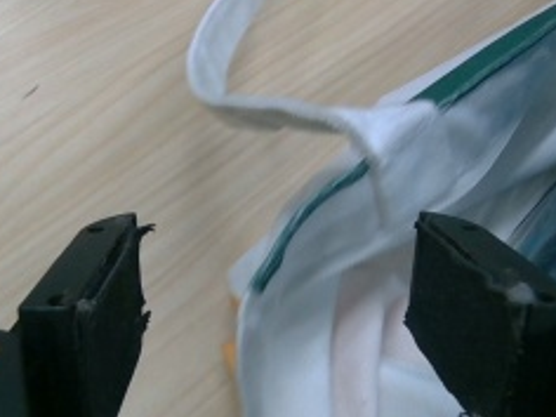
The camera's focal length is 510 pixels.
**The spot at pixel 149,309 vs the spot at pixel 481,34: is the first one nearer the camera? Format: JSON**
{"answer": true}

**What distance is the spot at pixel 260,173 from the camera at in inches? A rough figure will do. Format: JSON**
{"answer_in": 9}

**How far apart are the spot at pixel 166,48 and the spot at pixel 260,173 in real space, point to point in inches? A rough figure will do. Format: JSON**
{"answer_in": 3}

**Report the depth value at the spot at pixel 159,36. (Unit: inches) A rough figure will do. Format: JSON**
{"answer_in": 10}

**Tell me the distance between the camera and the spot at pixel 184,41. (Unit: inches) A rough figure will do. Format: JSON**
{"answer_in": 10}

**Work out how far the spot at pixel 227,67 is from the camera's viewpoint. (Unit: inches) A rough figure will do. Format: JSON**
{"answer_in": 10}

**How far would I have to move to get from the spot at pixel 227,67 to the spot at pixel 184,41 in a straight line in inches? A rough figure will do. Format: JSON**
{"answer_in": 1}

